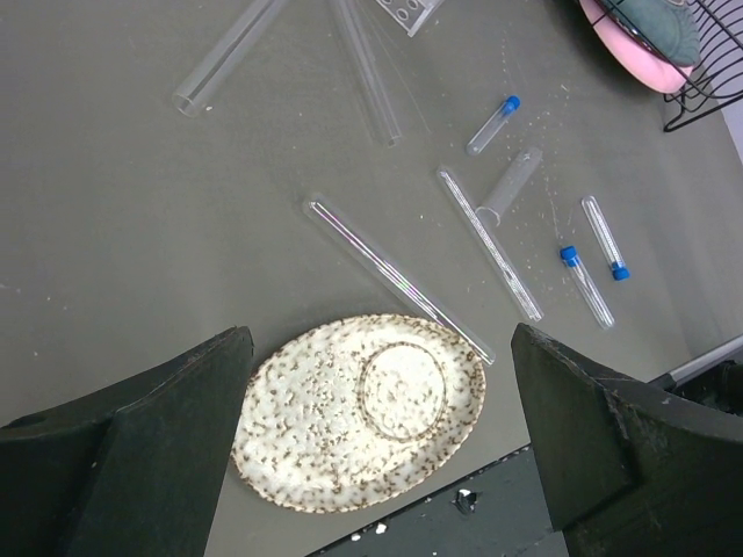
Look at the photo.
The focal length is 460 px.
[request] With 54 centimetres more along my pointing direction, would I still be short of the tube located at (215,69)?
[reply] No
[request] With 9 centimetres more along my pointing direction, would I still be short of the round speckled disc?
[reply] No
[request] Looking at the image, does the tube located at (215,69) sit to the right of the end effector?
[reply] No
